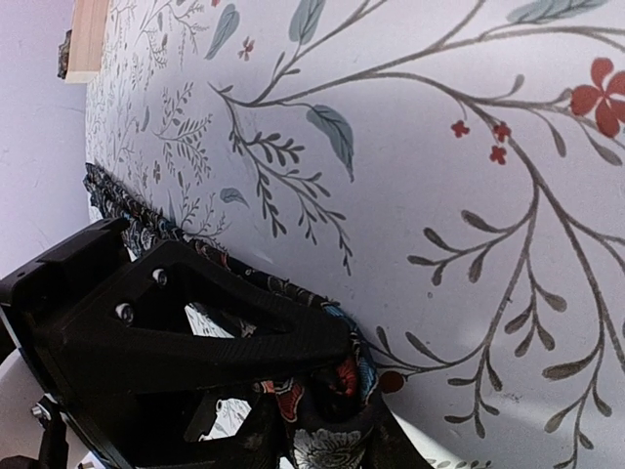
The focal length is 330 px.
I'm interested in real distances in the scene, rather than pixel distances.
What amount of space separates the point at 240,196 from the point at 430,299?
0.089 m

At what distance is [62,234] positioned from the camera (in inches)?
25.31

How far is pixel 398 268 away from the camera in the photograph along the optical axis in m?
0.087

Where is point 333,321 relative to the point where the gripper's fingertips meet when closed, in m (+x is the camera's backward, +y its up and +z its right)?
(-0.001, 0.026, 0.004)

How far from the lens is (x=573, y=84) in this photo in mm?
47

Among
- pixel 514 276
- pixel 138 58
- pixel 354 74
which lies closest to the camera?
pixel 514 276

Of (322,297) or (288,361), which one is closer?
(288,361)

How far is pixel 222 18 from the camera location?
132mm

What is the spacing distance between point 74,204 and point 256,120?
0.760 metres

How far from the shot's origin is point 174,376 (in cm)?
7.5

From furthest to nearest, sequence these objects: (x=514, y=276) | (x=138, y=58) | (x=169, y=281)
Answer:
(x=138, y=58) > (x=169, y=281) > (x=514, y=276)

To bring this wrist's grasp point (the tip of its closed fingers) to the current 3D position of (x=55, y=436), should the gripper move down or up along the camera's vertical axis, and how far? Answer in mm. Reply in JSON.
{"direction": "down", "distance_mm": 19}

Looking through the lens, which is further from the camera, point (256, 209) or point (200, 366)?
point (256, 209)

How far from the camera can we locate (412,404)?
89mm

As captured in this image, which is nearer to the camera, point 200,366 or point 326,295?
point 200,366

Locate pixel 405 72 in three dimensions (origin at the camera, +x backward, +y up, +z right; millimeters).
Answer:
(-75, 40, 23)

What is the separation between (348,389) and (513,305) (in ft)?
0.155

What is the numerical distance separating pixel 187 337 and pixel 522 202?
0.086 m

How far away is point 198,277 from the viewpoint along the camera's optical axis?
0.362ft

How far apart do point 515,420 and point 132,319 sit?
0.110 meters

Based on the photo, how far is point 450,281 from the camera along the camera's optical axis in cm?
7.6

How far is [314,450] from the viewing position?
73 millimetres

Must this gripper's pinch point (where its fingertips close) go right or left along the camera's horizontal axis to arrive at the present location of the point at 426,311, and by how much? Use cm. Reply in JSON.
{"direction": "right", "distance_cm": 2.8}

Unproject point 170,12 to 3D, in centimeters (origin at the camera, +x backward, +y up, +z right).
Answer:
(-17.8, 14.9, -9.8)

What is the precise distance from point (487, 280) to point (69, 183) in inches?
33.04

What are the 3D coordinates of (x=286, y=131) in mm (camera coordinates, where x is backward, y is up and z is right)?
(-110, 34, -9)

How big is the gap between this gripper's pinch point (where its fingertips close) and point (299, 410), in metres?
0.016
